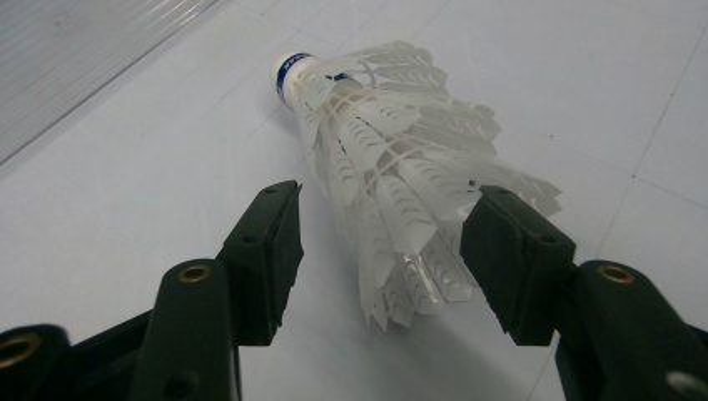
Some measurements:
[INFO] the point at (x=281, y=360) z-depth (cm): 12.6
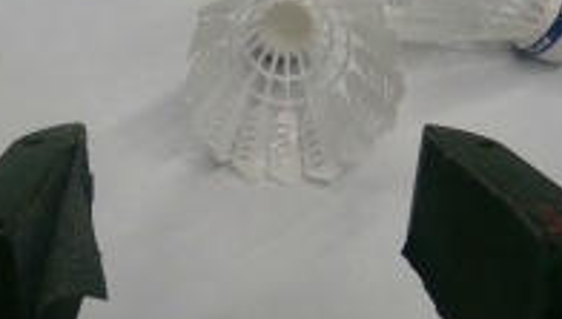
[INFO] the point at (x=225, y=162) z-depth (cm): 19.5
